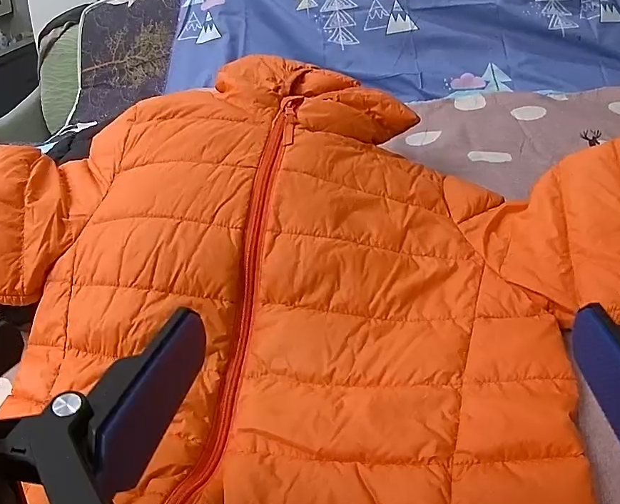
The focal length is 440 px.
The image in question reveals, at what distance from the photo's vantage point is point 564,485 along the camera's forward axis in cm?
16.8

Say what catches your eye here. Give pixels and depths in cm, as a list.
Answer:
- blue tree-print sheet (434, 27): 99.9 cm

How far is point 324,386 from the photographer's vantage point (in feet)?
0.844

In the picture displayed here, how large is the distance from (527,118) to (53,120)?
163.6cm

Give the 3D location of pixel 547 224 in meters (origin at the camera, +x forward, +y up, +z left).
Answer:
(0.285, 0.016, -0.171)

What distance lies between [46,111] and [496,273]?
5.786 feet

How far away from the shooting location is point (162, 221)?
0.343 metres

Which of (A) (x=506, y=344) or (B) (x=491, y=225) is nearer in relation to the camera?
(A) (x=506, y=344)

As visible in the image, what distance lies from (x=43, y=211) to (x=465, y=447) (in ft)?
1.349

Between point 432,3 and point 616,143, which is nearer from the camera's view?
point 616,143

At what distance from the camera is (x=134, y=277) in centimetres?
33.2

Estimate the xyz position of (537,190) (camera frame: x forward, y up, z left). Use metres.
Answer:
(0.317, 0.047, -0.182)

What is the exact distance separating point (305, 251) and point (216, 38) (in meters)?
1.075

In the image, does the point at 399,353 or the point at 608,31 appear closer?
the point at 399,353

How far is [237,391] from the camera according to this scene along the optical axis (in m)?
0.274

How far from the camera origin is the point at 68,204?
395 millimetres

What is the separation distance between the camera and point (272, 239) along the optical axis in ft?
1.066

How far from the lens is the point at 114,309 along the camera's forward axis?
326 millimetres
